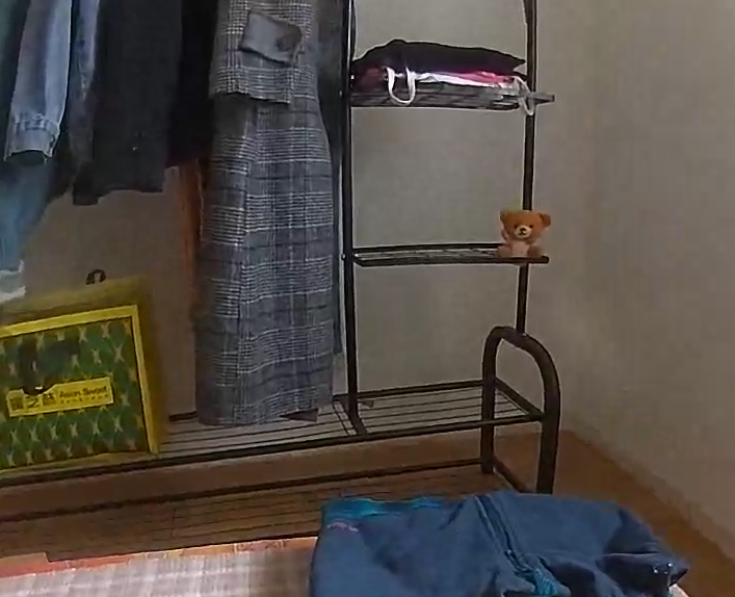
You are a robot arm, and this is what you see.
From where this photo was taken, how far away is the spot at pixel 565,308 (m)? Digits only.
1.769
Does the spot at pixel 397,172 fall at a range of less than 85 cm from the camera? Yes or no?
No
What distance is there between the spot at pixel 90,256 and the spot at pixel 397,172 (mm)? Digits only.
736
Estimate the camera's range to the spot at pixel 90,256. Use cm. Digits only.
126.4
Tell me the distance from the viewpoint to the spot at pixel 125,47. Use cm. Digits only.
82.3
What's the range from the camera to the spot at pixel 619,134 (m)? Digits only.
1.545
